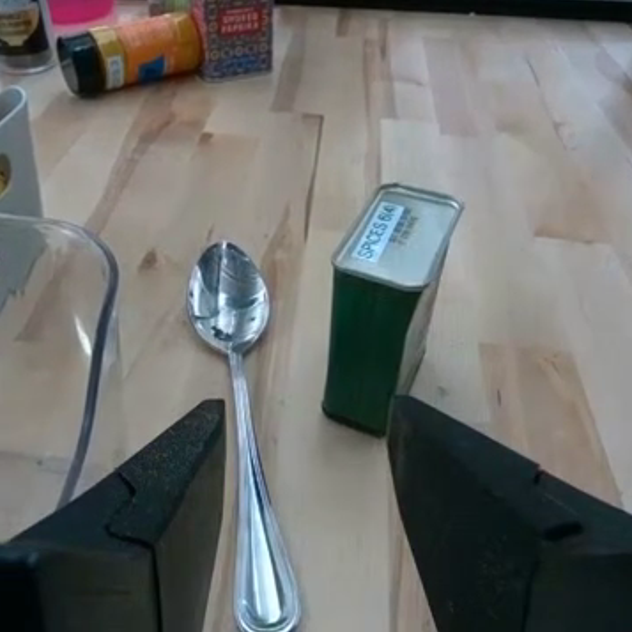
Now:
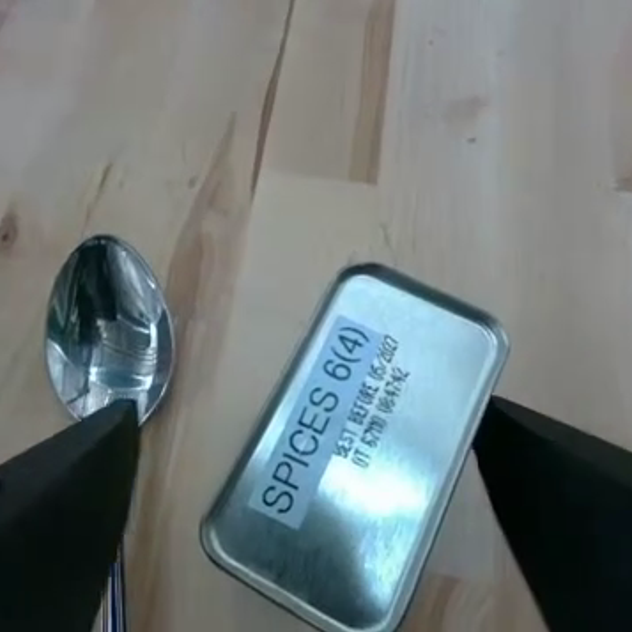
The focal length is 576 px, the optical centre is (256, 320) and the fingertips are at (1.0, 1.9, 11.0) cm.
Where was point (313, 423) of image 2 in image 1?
[376, 232]
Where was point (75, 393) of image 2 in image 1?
[209, 314]
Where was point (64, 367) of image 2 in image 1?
[201, 295]
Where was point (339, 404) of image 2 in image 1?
[387, 227]
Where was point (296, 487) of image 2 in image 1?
[373, 250]
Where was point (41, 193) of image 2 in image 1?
[171, 241]
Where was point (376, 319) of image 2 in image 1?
[399, 202]
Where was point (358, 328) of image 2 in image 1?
[391, 205]
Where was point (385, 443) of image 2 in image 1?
[411, 238]
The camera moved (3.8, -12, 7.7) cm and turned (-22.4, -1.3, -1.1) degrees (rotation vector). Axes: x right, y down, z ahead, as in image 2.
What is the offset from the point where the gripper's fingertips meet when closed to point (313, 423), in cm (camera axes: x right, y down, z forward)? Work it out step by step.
Same point in image 1: (376, 232)
Lens distortion: small
Corrected for the turn = (376, 232) rotated by (22.4, 1.3, 1.1) degrees = (414, -26)
Parallax in y = -26 − 423 = -449 px
Pixels from centre = -26 − 320 = -346 px
Depth = (focal length × move down − pixels from centre × move ahead) ÷ parallax = (576 × (-12) − (-346) × 7.7) ÷ (-449) = (-6912 − (-2664.2)) ÷ (-449) = -4247.8 ÷ (-449) = 9.5 cm
Right of the camera = (x − centre x) × depth ÷ focal length = (313 − 256) × 9.5 ÷ 576 = 0.9 cm
Down from the camera = (y − centre y) × depth ÷ focal length = (423 − 320) × 9.5 ÷ 576 = 1.7 cm
Offset = (right, down, depth) − fingertips = (0.9, 1.7, 9.5) − (1.0, 1.9, 11.0) = (-0.1, -0.2, -1.5) cm
If I closed now, would that point be between the fingertips? yes
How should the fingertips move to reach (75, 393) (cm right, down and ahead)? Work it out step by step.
Same point in image 1: (209, 314)
Lens distortion: small
Corrected for the turn = (209, 314) rotated by (22.4, 1.3, 1.1) degrees = (221, 75)
Parallax in y = 75 − 393 = -318 px
Pixels from centre = 75 − 320 = -245 px
Depth = (focal length × move down − pixels from centre × move ahead) ÷ parallax = (576 × (-12) − (-245) × 7.7) ÷ (-318) = (-6912 − (-1886.5)) ÷ (-318) = -5025.5 ÷ (-318) = 15.8 cm
Right of the camera = (x − centre x) × depth ÷ focal length = (75 − 256) × 15.8 ÷ 576 = -5.0 cm
Down from the camera = (y − centre y) × depth ÷ focal length = (393 − 320) × 15.8 ÷ 576 = 2.0 cm
Offset = (right, down, depth) − fingertips = (-5.0, 2.0, 15.8) − (1.0, 1.9, 11.0) = (-6.0, 0.1, 4.8) cm
If I closed now, would that point be between the fingertips? no
